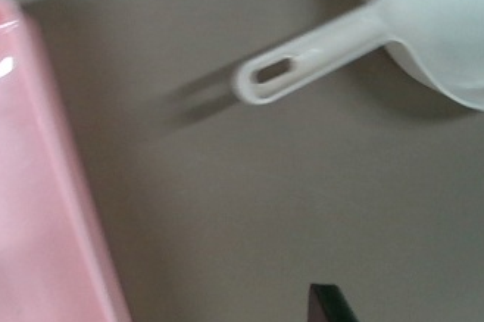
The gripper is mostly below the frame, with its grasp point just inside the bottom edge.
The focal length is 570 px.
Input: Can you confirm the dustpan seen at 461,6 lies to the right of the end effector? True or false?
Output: true
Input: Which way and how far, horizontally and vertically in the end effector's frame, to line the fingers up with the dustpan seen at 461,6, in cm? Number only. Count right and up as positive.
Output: (24.5, 11.4)
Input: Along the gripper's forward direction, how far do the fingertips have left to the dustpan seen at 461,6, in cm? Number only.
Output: 31.6
